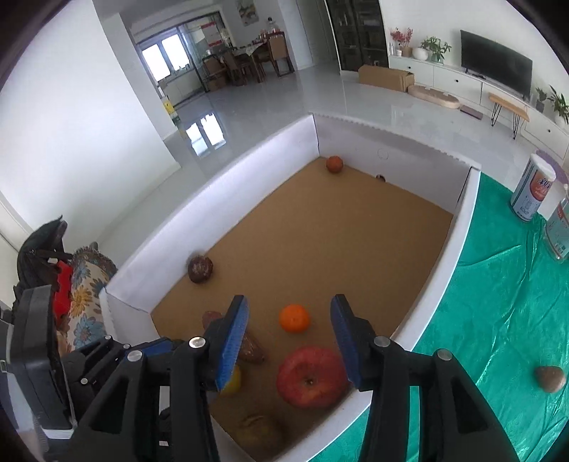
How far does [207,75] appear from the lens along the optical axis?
11.387 ft

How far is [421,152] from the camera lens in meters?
0.248

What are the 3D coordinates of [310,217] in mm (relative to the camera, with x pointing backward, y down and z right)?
(-336, -42, 35)

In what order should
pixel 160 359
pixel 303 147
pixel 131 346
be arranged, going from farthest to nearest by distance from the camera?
pixel 303 147
pixel 131 346
pixel 160 359

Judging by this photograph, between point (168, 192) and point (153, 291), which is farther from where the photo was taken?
point (168, 192)

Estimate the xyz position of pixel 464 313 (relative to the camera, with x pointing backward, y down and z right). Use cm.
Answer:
(-19.6, 8.6, 21.9)

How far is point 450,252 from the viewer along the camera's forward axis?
0.150 m

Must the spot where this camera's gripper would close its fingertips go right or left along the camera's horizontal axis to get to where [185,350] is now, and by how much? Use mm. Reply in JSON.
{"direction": "left", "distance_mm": 40}

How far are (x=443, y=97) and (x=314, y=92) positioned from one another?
1.500 metres

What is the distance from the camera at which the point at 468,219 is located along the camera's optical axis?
160 millimetres

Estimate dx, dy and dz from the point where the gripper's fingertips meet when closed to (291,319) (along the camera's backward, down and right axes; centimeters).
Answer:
(-10.3, 4.6, 0.3)

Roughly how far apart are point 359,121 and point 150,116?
295.9cm

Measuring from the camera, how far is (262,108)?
2112 millimetres

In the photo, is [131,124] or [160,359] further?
[131,124]

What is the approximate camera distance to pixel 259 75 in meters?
2.989

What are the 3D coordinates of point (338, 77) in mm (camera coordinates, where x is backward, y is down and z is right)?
(-2373, -2357, 719)

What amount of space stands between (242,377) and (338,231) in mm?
235

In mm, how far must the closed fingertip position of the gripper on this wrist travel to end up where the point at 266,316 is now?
147

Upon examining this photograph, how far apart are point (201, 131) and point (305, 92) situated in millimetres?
1325

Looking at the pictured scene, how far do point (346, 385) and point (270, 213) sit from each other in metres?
0.279

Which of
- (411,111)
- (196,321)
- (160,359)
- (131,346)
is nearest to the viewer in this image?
(160,359)

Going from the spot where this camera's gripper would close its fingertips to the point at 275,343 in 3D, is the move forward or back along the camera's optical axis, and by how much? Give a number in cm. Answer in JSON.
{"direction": "forward", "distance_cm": 11.2}

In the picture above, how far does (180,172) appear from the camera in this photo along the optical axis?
1667 mm

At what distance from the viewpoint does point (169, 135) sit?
2.433 m

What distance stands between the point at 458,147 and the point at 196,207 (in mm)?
1746

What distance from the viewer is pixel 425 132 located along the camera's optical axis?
1.285 meters

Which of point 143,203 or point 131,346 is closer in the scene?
point 131,346
